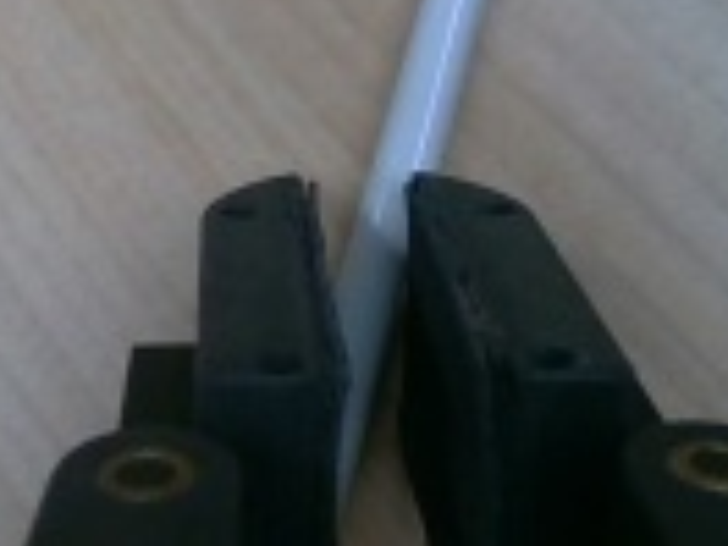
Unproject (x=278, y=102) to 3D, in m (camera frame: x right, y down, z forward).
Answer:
(-0.008, -0.016, 0.113)

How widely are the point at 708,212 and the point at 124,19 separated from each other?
0.190 feet

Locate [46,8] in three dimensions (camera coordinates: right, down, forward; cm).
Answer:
(-3.1, -2.6, 11.2)

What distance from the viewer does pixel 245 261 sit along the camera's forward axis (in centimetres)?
8.3

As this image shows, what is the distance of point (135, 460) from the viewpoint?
0.069 meters

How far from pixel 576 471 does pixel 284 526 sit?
0.018 meters

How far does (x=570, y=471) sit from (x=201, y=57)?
58 millimetres

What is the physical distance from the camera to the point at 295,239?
85 mm

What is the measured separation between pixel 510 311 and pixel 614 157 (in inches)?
1.63

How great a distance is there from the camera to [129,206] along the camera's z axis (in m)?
0.112

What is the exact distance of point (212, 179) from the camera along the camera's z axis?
11.3cm

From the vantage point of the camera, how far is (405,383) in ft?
0.302

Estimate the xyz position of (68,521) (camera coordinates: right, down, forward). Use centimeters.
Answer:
(-1.6, 1.3, 6.4)

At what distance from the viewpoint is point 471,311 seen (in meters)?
0.078

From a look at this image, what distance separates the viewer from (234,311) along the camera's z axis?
0.077 metres

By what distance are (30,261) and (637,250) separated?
5.7cm

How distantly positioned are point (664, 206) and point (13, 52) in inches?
2.49

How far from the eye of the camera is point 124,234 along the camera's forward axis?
112 millimetres
